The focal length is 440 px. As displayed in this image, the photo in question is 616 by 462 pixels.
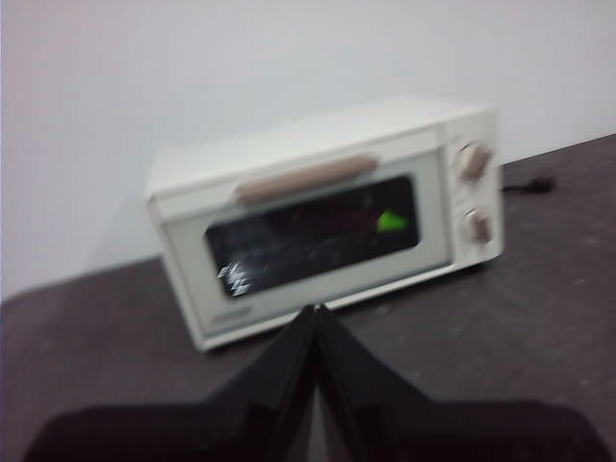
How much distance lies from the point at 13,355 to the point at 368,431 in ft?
2.122

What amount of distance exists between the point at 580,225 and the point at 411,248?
0.284 meters

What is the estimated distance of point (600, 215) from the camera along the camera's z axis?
61.9 centimetres

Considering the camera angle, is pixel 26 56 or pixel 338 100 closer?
pixel 26 56

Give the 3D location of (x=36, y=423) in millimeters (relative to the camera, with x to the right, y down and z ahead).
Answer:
(-278, 191, 435)

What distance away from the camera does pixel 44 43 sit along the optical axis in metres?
0.638

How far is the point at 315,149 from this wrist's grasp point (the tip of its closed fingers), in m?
0.315

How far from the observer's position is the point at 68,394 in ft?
1.540

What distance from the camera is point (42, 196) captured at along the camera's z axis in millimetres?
709

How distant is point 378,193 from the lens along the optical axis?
45.4 cm

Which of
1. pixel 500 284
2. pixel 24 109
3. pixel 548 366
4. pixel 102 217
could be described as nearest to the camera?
pixel 548 366

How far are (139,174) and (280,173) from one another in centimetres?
42.2

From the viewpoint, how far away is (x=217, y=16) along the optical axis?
680 millimetres

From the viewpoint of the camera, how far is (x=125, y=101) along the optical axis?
69.1cm

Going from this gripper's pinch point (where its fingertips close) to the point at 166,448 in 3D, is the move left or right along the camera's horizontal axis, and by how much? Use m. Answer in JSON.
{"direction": "left", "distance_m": 0.019}

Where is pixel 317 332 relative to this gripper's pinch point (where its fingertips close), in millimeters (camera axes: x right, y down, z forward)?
(-1, -4, -13)

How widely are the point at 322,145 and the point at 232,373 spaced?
0.249 m

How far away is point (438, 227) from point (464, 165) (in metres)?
0.073

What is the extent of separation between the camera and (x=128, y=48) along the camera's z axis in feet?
2.185

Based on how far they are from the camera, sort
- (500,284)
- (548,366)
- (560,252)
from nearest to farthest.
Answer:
(548,366) → (500,284) → (560,252)

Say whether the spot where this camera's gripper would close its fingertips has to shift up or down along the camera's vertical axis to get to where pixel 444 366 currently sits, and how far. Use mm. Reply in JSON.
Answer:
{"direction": "down", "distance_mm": 96}

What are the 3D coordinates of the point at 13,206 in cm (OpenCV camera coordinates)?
(-48.3, -4.0, 70.3)

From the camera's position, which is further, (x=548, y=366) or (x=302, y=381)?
(x=548, y=366)

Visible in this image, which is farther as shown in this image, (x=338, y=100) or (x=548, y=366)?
(x=338, y=100)

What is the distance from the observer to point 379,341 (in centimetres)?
45.4

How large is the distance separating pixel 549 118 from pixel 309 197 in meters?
0.690

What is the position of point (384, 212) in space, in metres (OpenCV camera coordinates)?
(0.074, -0.021, 0.465)
